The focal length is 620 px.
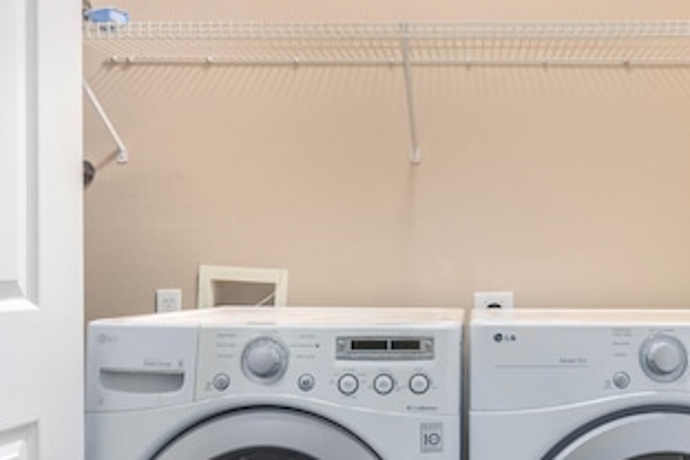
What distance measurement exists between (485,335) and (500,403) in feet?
0.44

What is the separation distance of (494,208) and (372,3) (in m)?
0.73

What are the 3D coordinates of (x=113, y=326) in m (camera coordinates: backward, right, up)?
(-1.31, -0.43, -0.19)

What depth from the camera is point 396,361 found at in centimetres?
118

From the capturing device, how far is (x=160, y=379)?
1.26 m

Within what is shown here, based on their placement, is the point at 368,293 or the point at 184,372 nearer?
the point at 184,372

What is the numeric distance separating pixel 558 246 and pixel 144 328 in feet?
3.85

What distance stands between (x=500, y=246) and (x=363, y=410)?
88 centimetres

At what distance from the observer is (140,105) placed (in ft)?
6.92

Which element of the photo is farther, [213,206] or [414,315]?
[213,206]

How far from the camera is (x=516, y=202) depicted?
6.13 feet

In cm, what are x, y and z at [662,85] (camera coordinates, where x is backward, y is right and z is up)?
(-180, 97, 44)

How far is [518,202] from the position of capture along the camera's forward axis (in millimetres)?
1866

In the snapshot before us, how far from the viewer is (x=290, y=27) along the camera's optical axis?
1.86 meters

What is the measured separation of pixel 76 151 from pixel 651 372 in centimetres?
114

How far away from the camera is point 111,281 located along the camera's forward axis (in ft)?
6.89

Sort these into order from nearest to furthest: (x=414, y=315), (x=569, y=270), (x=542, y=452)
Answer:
(x=542, y=452), (x=414, y=315), (x=569, y=270)

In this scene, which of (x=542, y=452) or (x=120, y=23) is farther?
(x=120, y=23)

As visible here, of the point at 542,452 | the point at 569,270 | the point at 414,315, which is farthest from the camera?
the point at 569,270

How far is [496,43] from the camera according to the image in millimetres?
1889

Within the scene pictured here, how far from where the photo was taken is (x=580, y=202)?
1828 millimetres

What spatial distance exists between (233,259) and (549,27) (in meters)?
1.15

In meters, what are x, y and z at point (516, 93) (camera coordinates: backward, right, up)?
(-1.89, 0.53, 0.41)
